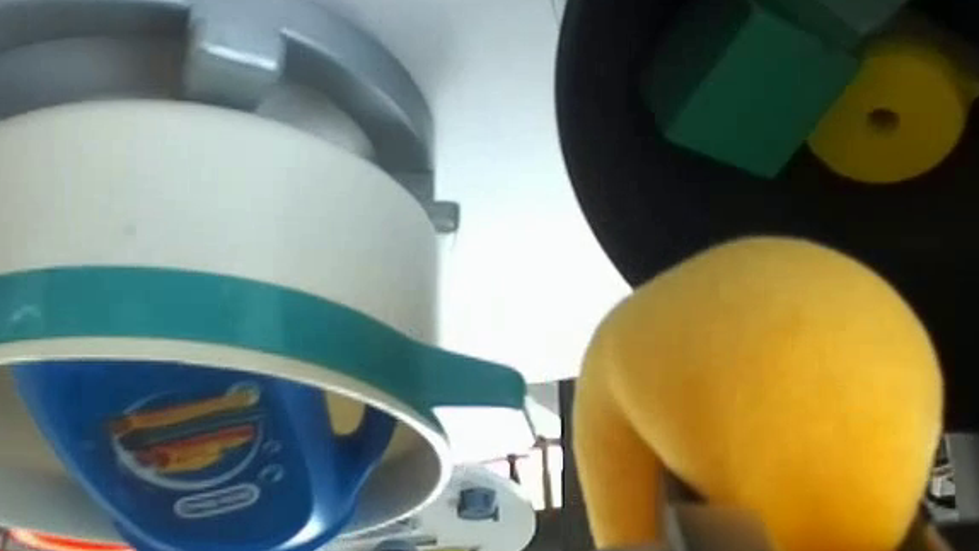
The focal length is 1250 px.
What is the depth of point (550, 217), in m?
0.347
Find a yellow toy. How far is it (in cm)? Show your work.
Position in the image: (761, 364)
Opposite edges: (575, 413), (919, 501)
Apparent size = sqrt((919 - 575)**2 + (501 - 413)**2) = 355 px
True size ~ 4.0 cm
Distance from the camera = focal length * true size / apparent size = 1250 * 4.0 / 355 = 14.1 cm
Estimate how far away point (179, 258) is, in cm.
22.5
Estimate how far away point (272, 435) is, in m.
0.261
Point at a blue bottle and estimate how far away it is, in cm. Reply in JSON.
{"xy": [224, 475], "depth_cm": 26.2}
